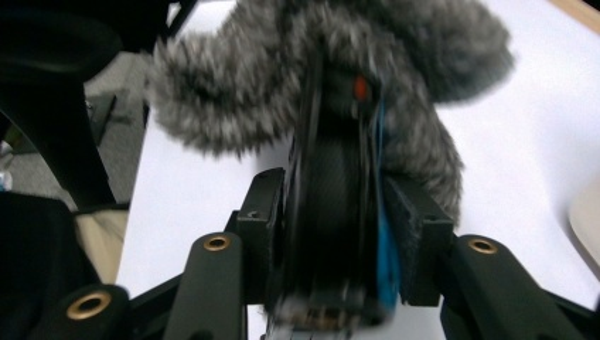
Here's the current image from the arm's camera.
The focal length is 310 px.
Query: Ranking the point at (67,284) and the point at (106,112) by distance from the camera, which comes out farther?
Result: point at (106,112)
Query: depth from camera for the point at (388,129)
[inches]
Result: 3.2
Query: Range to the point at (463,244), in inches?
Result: 2.7
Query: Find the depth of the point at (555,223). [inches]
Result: 8.3
